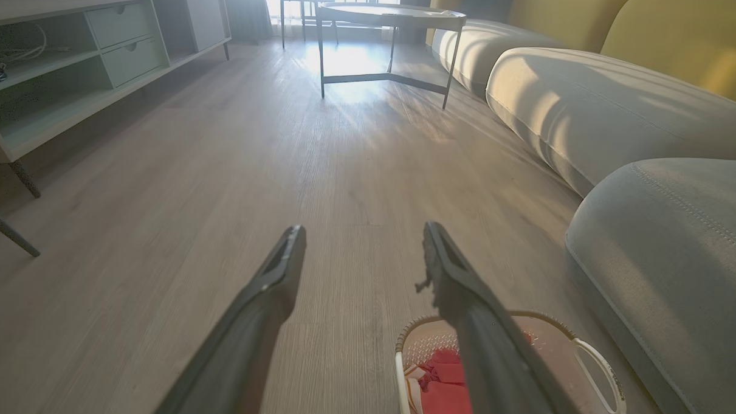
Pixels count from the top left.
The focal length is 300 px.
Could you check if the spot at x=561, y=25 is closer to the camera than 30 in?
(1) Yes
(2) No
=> 2
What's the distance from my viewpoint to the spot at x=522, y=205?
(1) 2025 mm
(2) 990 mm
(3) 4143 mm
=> 2
